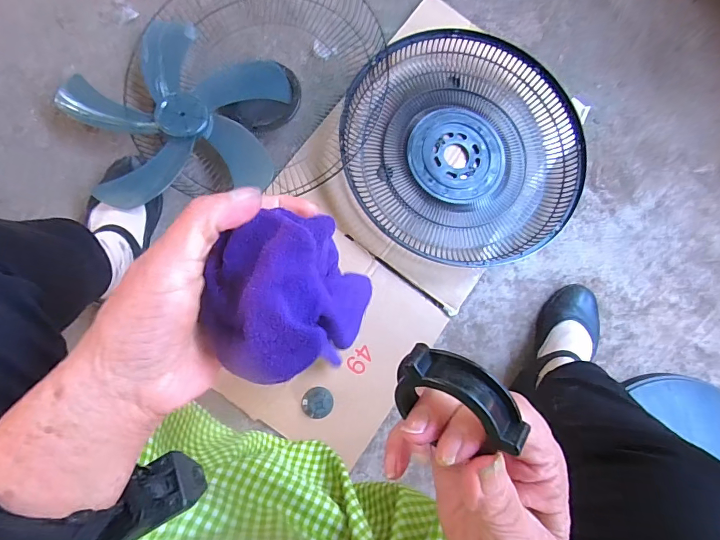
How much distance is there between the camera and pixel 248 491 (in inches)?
14.42

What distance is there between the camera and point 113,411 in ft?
0.60

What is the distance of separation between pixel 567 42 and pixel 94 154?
879mm

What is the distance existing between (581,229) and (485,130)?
25.0cm

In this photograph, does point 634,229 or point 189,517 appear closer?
point 189,517

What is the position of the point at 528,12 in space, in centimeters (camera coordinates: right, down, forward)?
(33.0, -50.4, 80.0)

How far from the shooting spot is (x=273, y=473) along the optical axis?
1.251ft

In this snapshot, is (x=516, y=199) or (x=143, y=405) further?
(x=516, y=199)

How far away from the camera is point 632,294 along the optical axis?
728 millimetres

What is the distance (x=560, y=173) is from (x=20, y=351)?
0.76 meters

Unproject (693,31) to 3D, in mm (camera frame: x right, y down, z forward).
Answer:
(688, -491, 843)

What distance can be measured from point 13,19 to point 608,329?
110.6cm

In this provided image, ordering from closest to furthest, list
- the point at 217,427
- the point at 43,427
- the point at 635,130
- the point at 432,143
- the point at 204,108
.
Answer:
the point at 43,427, the point at 217,427, the point at 204,108, the point at 432,143, the point at 635,130

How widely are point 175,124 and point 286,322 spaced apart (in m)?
0.55

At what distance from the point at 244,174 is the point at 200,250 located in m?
0.47

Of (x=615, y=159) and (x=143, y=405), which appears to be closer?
(x=143, y=405)

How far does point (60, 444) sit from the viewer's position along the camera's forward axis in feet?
0.58

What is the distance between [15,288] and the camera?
0.25 meters

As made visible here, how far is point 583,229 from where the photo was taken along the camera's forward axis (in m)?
0.74

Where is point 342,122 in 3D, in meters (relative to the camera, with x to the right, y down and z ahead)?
(-0.028, -0.234, 0.649)

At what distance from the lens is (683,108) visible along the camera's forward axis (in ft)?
2.62

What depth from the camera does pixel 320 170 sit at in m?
0.62

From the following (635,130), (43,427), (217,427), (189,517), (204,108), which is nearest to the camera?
(43,427)
